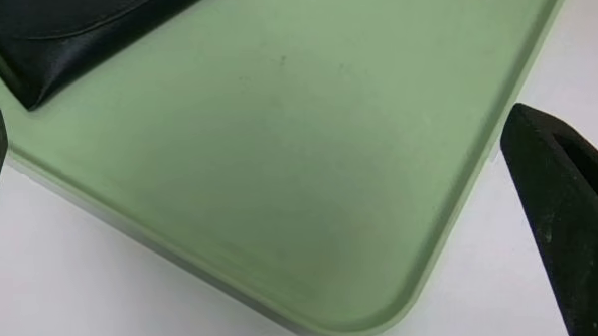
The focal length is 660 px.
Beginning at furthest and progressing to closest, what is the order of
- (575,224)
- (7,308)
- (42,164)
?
(42,164) > (7,308) > (575,224)

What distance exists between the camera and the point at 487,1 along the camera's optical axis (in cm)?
35.2

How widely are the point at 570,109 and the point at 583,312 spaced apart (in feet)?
0.839

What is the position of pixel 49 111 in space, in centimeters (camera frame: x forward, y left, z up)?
(33.3, 13.3, 3.0)

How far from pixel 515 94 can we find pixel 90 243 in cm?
21.8

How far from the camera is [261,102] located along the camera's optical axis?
13.14 inches

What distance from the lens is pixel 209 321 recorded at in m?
0.298

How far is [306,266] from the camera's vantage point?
305mm

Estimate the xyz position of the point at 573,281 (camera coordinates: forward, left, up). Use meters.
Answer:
(0.100, -0.038, -0.016)

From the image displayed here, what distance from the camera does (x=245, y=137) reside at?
32.7cm

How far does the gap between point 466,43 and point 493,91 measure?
2.9 cm

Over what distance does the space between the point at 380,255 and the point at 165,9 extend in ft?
0.543

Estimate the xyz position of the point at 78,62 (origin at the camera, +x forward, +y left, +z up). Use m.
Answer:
(0.324, 0.114, 0.055)

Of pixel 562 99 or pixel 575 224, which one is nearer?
pixel 575 224

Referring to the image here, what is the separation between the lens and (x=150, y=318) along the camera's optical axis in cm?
29.8

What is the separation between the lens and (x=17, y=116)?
1.091 ft

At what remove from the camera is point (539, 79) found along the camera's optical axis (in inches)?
13.30

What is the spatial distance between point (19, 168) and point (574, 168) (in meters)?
0.287

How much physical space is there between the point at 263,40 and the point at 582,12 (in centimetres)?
16.0

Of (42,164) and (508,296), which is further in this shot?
(42,164)

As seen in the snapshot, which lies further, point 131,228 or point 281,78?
point 281,78

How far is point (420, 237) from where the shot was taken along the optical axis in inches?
12.19

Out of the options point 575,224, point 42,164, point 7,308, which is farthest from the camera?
point 42,164
